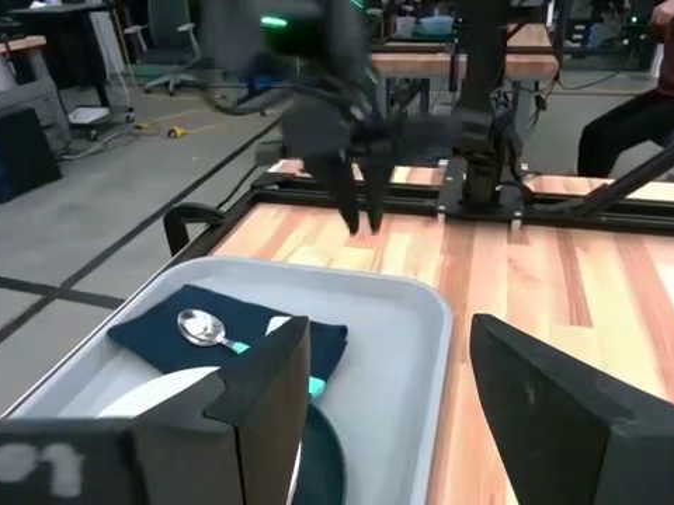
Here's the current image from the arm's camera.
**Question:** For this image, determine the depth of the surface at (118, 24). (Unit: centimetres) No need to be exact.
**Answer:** 453 centimetres.

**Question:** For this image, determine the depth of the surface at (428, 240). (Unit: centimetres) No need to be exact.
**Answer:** 64 centimetres.

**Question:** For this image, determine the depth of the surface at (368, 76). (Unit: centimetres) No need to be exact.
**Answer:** 37 centimetres.

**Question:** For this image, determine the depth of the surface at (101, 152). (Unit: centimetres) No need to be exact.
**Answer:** 369 centimetres.

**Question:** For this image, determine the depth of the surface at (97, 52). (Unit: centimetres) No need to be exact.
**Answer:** 422 centimetres.

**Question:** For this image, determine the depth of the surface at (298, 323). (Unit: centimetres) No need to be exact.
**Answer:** 10 centimetres.

